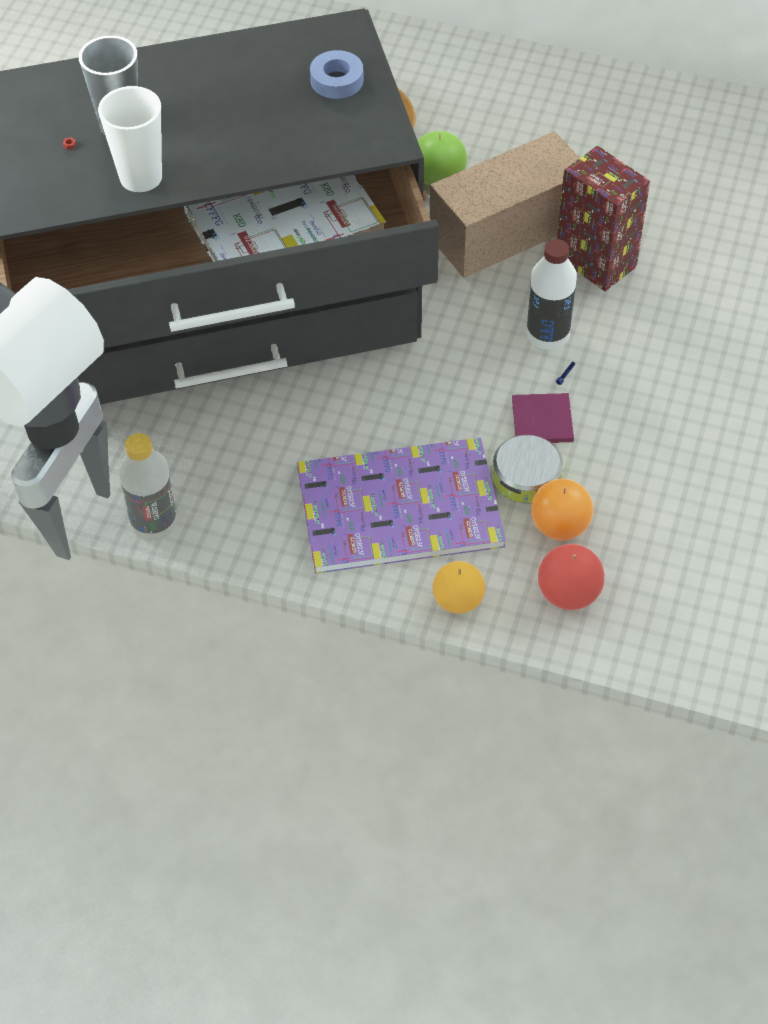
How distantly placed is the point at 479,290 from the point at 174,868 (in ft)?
3.058

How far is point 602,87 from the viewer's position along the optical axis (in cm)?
259.1

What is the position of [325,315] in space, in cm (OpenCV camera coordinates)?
(-7.3, -24.5, 222.0)

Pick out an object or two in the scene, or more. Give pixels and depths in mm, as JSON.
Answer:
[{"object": "book", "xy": [399, 505], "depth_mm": 2149}, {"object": "can", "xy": [525, 466], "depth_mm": 2155}]

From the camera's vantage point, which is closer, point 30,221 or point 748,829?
point 30,221

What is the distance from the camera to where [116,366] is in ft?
7.217

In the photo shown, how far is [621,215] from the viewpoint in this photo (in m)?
2.257

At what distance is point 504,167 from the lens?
7.737ft

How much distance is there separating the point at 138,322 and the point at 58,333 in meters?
0.292

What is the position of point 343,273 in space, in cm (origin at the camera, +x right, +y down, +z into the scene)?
(-4.6, -27.2, 203.2)

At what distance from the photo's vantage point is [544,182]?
7.682 feet

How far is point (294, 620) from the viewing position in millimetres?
2793

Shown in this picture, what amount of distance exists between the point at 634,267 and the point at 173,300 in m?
0.695

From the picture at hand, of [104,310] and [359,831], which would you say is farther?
[359,831]

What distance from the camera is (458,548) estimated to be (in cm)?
211.9

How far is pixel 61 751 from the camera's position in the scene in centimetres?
266.5

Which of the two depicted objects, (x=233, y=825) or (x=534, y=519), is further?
(x=233, y=825)

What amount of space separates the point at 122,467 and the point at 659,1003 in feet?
3.489
